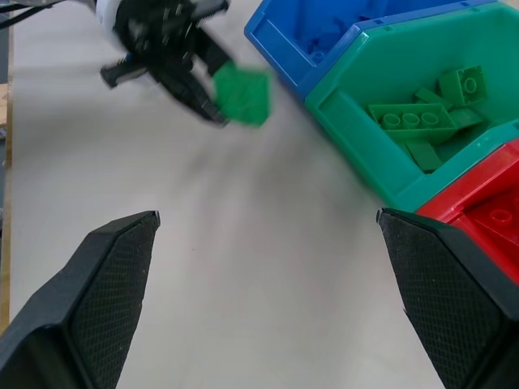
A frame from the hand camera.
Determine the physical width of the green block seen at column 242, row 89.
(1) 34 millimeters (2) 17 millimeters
1
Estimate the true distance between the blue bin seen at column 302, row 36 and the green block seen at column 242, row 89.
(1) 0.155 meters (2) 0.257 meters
1
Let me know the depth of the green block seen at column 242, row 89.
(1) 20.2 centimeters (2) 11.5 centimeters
1
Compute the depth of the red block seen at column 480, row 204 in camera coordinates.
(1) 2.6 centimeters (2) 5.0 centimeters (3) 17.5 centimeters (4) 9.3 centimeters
3
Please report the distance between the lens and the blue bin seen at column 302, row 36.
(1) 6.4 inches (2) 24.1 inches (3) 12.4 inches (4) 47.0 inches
3
